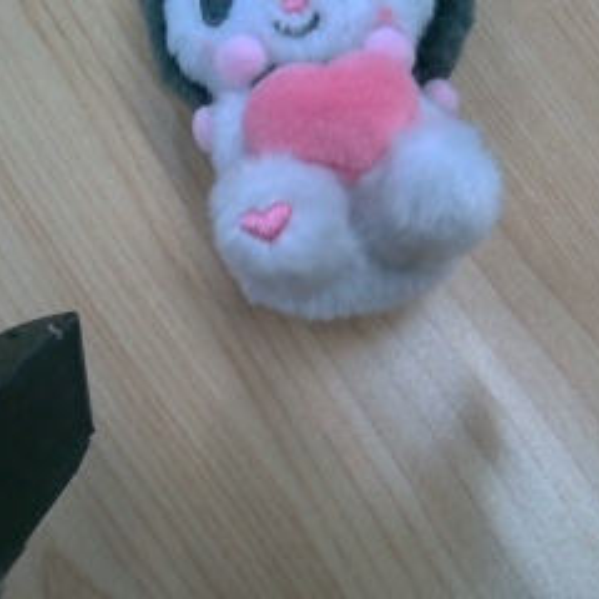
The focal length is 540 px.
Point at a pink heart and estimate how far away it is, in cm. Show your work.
Location: (333, 108)
Opposite edges: (257, 85), (408, 127)
Size in the image = sqrt((408 - 257)^2 + (127 - 85)^2) = 157 px
True size ≈ 2.7 cm
Distance from the camera = focal length * true size / size in the image = 540 * 2.7 / 157 = 9.3 cm
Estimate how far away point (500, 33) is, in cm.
15.8
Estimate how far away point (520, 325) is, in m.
0.133
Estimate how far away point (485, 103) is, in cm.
15.1
